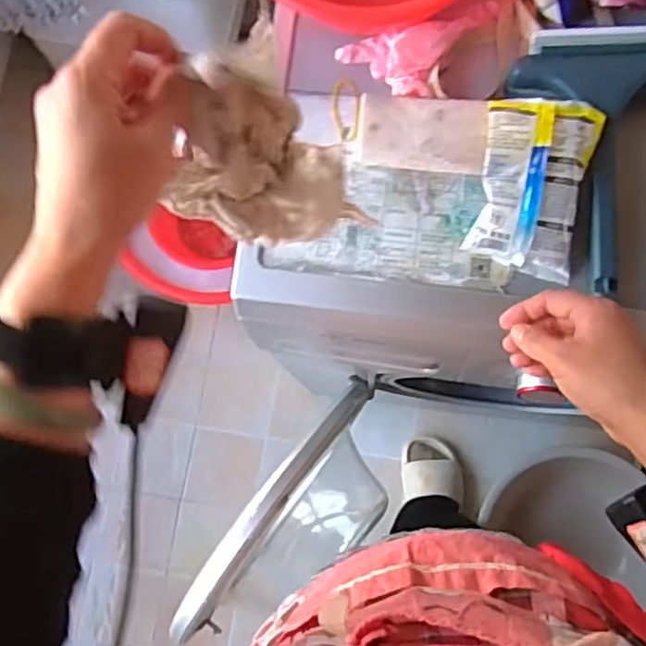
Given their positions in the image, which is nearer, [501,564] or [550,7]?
[501,564]

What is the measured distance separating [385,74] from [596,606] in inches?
18.42

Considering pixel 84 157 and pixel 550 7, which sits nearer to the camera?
pixel 84 157

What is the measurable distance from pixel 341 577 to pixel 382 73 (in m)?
0.434

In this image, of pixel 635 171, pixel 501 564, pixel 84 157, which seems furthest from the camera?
pixel 635 171

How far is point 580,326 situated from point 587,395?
4.8cm

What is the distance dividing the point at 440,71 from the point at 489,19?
0.214 feet

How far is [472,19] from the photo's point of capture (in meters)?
0.619

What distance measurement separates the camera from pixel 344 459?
998mm

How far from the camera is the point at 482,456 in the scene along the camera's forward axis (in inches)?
53.59

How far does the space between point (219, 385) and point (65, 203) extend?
1.136 meters

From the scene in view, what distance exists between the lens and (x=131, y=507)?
0.387 m

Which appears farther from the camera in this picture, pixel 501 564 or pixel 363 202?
pixel 363 202

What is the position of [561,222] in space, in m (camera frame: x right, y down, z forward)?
(0.203, -0.084, 0.561)

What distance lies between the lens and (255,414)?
4.716 feet

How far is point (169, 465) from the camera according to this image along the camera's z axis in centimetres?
142.1

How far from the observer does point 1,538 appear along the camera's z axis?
1.060 feet

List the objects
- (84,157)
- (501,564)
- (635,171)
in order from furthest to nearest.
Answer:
(635,171) > (501,564) > (84,157)

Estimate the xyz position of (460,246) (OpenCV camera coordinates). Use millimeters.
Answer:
(123, -66, 590)

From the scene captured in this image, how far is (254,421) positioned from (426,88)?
96.3cm

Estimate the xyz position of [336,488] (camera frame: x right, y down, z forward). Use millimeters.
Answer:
(25, 250, 1010)

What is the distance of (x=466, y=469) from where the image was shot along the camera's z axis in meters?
1.387

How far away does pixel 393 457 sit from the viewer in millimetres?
1371
